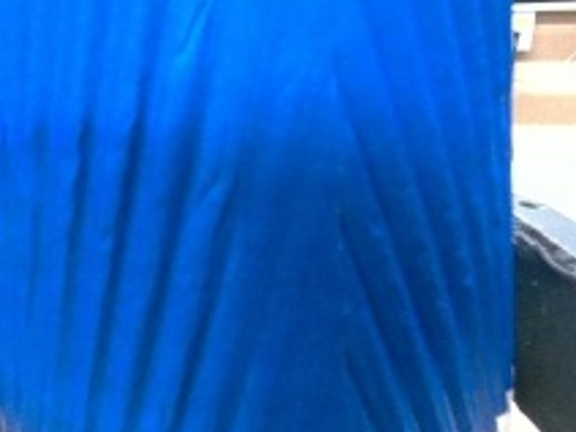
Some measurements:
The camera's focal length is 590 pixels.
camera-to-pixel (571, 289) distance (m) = 0.08
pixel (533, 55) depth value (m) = 1.38
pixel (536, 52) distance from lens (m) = 1.38
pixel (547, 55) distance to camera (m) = 1.37
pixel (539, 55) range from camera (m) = 1.38
